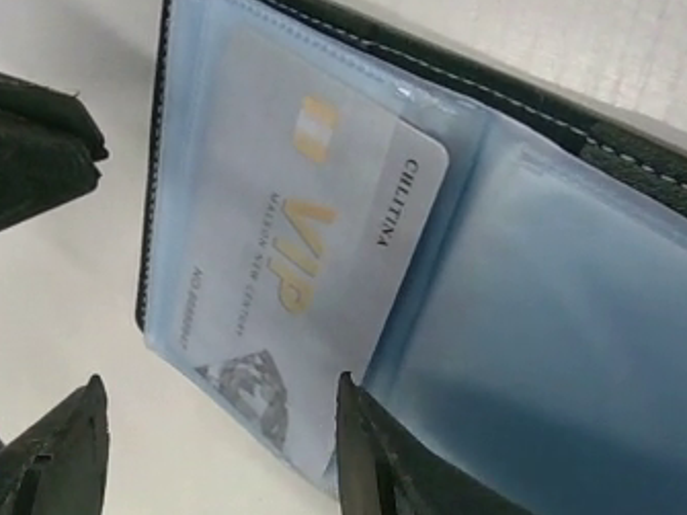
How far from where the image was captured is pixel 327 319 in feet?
0.535

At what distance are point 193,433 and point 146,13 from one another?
0.376 ft

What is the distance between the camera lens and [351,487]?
124 millimetres

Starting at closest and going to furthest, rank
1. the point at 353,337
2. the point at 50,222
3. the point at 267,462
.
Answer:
1. the point at 353,337
2. the point at 267,462
3. the point at 50,222

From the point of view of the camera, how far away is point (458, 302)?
14.1 centimetres

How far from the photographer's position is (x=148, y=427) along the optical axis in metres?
0.242

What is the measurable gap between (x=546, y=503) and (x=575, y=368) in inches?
1.07

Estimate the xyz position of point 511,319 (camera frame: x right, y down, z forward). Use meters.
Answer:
(0.027, 0.010, 0.136)

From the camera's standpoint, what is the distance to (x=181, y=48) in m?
0.170

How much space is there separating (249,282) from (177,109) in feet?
0.135

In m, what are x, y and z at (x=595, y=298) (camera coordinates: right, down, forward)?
(0.037, 0.006, 0.125)

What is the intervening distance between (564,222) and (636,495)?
44mm

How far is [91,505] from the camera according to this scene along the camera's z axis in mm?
124

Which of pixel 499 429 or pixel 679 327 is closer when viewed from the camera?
pixel 679 327

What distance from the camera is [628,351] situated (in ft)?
0.405

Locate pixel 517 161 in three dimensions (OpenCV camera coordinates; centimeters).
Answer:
(2.7, -1.5, 12.9)

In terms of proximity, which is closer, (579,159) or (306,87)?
(579,159)

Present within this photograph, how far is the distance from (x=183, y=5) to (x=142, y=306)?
89 millimetres

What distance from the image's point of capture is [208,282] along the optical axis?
18.8 centimetres

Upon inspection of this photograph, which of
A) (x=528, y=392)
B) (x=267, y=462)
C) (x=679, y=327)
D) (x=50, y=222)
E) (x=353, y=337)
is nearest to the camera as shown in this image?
(x=679, y=327)

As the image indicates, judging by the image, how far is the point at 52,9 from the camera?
219 mm

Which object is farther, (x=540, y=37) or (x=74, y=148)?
(x=74, y=148)

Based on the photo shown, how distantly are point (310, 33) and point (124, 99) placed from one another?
79 millimetres
